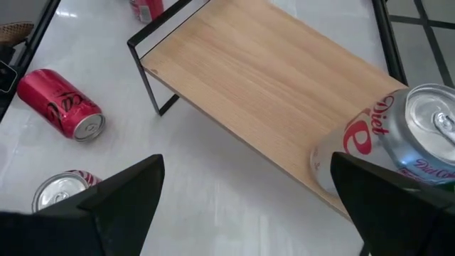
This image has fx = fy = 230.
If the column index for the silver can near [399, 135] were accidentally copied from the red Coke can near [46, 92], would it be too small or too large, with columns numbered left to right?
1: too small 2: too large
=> 1
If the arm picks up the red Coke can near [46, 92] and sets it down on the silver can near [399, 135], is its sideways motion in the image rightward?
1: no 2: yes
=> 2
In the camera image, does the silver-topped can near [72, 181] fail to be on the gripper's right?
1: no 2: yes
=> 2
